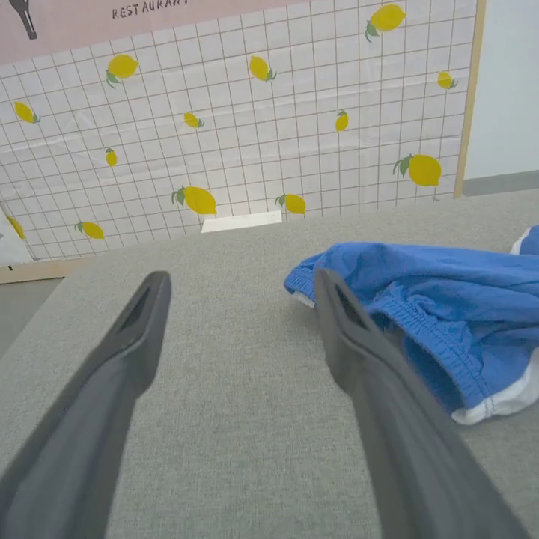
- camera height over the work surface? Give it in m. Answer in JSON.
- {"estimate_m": 0.235}
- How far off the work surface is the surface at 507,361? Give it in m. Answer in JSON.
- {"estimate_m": 0.032}
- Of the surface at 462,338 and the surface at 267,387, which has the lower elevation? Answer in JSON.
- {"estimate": "surface at 267,387"}
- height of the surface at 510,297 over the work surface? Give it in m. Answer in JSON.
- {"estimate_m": 0.059}
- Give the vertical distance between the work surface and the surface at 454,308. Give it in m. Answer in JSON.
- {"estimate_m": 0.051}
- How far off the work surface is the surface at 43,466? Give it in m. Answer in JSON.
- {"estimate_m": 0.183}
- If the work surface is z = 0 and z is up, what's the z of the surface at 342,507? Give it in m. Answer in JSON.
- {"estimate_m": 0.000}
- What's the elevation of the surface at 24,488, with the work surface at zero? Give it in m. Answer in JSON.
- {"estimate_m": 0.184}
